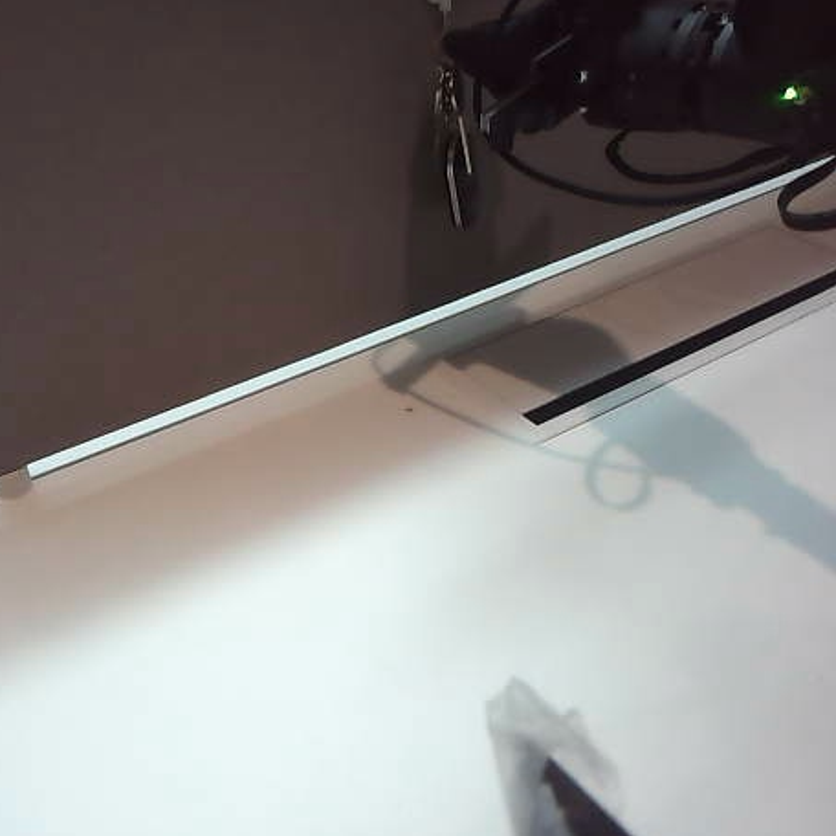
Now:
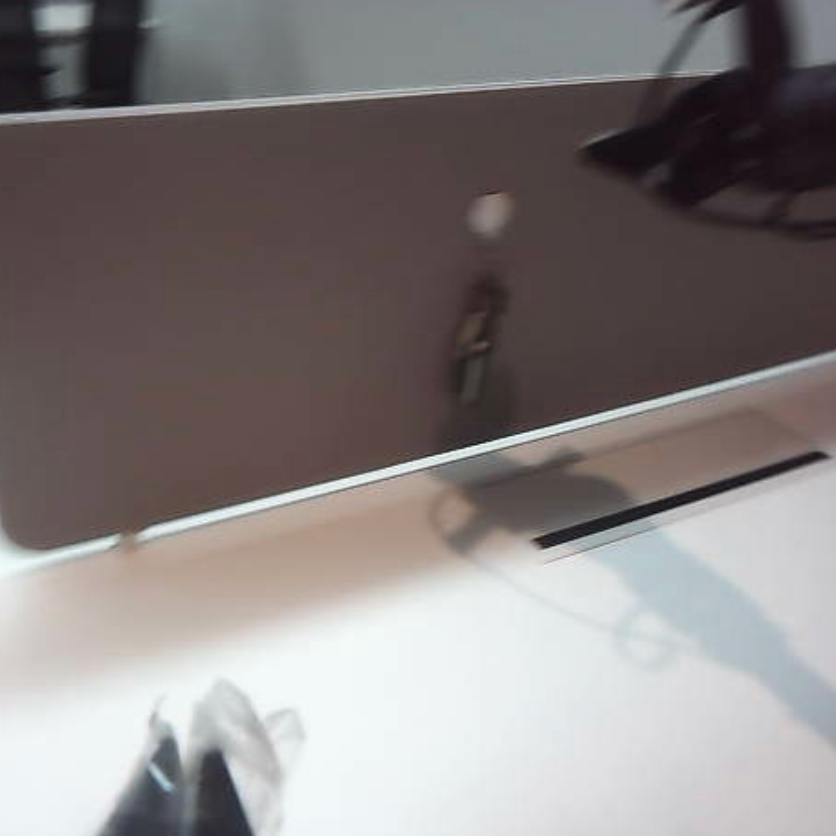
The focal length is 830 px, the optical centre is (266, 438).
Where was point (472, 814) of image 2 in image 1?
[480, 787]
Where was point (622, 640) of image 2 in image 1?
[647, 525]
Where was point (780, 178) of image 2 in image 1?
moved
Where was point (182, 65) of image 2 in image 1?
out of view
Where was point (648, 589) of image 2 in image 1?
[670, 455]
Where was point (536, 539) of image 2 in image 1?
[529, 413]
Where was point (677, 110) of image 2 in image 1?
moved
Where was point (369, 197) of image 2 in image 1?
out of view
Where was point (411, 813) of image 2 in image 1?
[400, 796]
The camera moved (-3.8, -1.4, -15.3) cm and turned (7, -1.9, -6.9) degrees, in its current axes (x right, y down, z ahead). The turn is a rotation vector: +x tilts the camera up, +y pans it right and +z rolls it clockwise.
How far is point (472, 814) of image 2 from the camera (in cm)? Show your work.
Match in image 1: (480, 787)
Lens distortion: small
Corrected for the turn = (480, 787) rotated by (-7, 1.9, 6.9) degrees = (471, 944)
Parallax in y = 944 - 814 = 130 px
Pixels from centre = 944 - 438 = 506 px
Depth = (focal length × move down - pixels from centre × move ahead) / parallax = (830 × (-1.4) - 506 × (-15.3)) / 130 = (-1162 - (-7741.8)) / 130 = 6579.8 / 130 = 50.6 cm
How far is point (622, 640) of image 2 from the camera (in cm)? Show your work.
Match in image 1: (647, 525)
Lens distortion: small
Corrected for the turn = (647, 525) rotated by (-7, 1.9, 6.9) degrees = (671, 681)
Parallax in x = 671 - 622 = 49 px
Pixels from centre = 671 - 266 = 405 px
Depth = (focal length × move right - pixels from centre × move ahead) / parallax = (830 × (-3.8) - 405 × (-15.3)) / 49 = (-3154 - (-6196.5)) / 49 = 3042.5 / 49 = 62.1 cm
